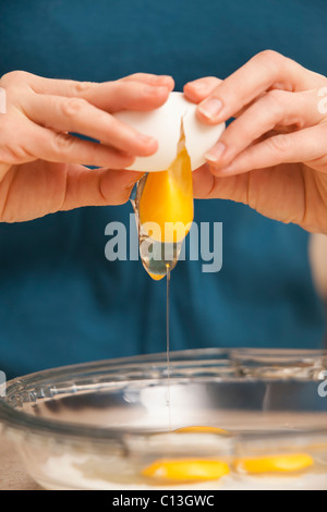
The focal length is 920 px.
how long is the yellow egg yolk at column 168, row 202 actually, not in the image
That's around 1.9 inches.

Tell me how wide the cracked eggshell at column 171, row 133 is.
Somewhere near 1.5 inches.

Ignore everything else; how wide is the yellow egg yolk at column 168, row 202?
1.1 inches, roughly.

